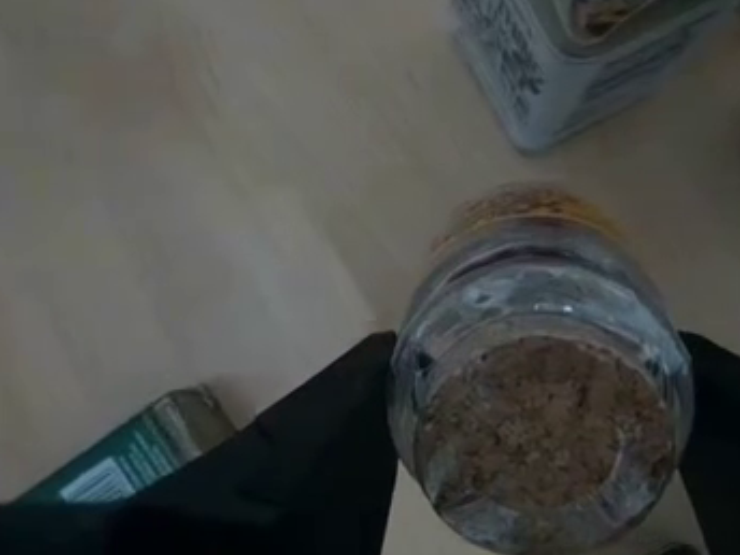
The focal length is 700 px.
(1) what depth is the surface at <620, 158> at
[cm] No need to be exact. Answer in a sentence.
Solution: The camera is separated from the surface at <620, 158> by 17 cm.
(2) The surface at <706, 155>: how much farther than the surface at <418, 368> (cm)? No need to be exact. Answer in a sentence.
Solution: How much farther the surface at <706, 155> is than the surface at <418, 368> from the camera: 8 cm.
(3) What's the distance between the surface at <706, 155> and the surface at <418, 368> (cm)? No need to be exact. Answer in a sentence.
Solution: The actual distance between the surface at <706, 155> and the surface at <418, 368> is close to 12 cm.
